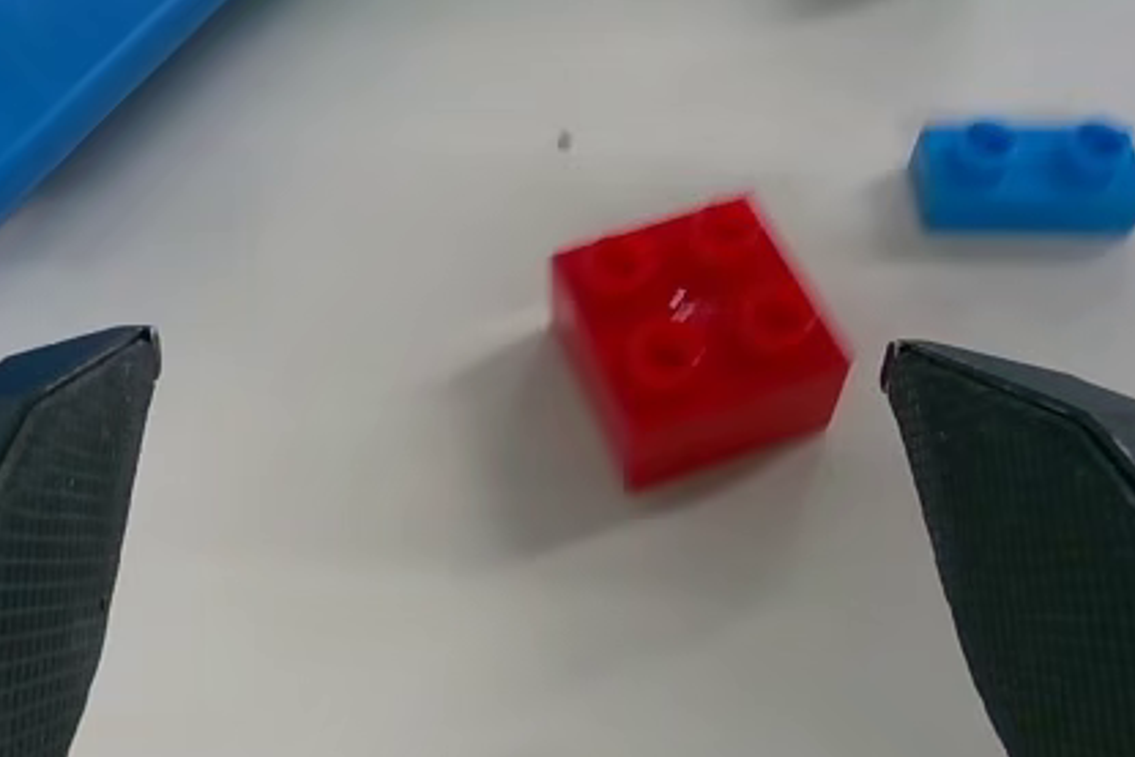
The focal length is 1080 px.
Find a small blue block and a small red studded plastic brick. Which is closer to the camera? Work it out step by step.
Small blue block: at (985, 176), depth ≈ 16.6 cm
Small red studded plastic brick: at (706, 356), depth ≈ 14.6 cm
Depths: 14.6 < 16.6
Answer: small red studded plastic brick
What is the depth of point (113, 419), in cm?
9.1
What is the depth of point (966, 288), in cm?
16.1
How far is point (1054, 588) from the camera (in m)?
0.076
